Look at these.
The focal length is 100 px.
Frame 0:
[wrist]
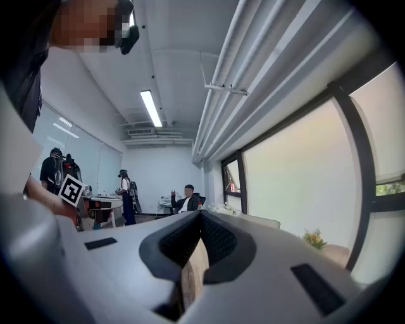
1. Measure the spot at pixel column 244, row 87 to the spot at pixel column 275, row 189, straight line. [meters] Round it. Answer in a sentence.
distance from the spot at pixel column 244, row 87 to the spot at pixel column 275, row 189 is roughly 1.2 m
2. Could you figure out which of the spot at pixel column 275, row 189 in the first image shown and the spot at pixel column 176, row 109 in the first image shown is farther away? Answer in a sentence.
Of the spot at pixel column 275, row 189 in the first image shown and the spot at pixel column 176, row 109 in the first image shown, the camera is farther from the spot at pixel column 176, row 109 in the first image shown.
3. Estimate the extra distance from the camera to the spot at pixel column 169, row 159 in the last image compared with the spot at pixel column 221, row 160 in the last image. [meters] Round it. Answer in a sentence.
The depth of the spot at pixel column 169, row 159 in the last image exceeds that of the spot at pixel column 221, row 160 in the last image by 0.7 m.
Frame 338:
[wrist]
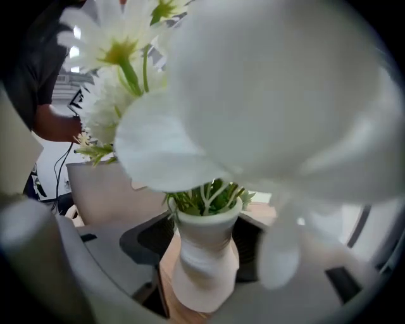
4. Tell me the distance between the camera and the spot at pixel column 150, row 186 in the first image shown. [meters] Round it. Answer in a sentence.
Measured from the camera, the spot at pixel column 150, row 186 in the first image shown is 3.0 m away.
